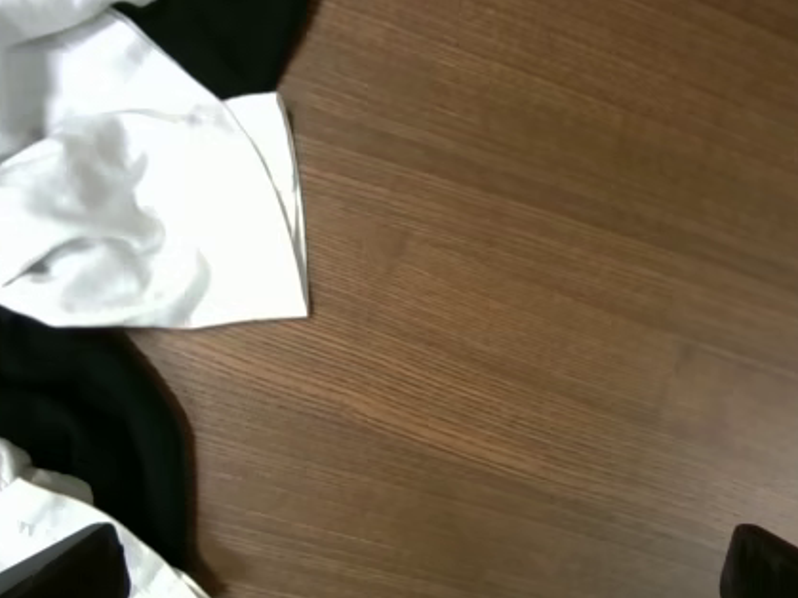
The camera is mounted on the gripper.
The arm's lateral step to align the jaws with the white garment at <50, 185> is 0.158 meters left.
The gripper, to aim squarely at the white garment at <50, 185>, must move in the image up.
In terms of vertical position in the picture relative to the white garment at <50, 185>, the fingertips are further down.
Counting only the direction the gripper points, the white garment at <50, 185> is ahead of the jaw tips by 0.186 meters.
